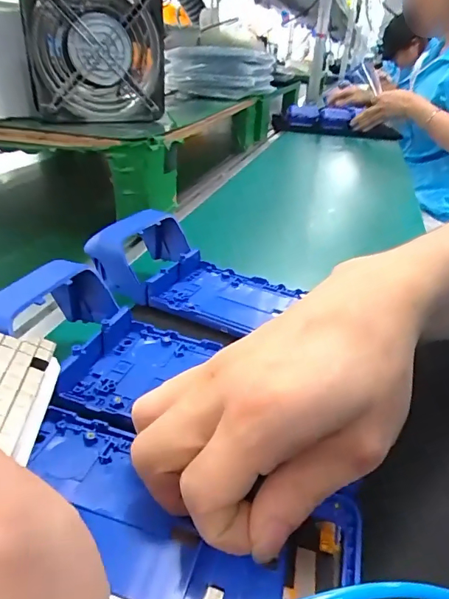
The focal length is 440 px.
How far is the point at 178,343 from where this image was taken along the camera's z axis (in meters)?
0.28

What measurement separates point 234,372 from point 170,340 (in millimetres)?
123

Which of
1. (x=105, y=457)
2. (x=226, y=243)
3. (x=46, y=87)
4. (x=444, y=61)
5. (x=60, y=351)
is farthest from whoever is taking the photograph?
(x=444, y=61)

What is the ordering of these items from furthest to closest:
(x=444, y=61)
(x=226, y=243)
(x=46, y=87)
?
(x=444, y=61) > (x=226, y=243) > (x=46, y=87)

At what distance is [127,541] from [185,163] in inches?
27.15

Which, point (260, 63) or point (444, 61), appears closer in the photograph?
point (260, 63)

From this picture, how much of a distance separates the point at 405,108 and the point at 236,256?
1.899 feet

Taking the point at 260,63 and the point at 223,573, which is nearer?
the point at 223,573

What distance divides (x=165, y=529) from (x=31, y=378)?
8.2 centimetres

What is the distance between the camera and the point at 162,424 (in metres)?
0.18

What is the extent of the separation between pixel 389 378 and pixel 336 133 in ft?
3.89

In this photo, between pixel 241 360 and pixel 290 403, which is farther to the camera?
pixel 241 360

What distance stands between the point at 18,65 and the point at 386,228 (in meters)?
0.93

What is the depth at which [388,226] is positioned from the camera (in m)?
1.16

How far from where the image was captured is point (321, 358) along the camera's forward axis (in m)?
0.17

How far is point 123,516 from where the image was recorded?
182 millimetres

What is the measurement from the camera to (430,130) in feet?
3.55

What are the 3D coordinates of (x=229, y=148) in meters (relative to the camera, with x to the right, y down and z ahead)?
(0.012, -0.335, 0.968)

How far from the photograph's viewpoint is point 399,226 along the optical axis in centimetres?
116.8

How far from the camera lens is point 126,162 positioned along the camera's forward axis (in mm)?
447

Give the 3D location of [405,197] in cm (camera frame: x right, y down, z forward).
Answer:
(48.1, -27.0, 115.1)

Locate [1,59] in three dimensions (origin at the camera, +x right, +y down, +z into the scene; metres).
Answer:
(-0.264, -0.284, 0.515)

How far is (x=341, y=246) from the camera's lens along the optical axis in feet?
3.71
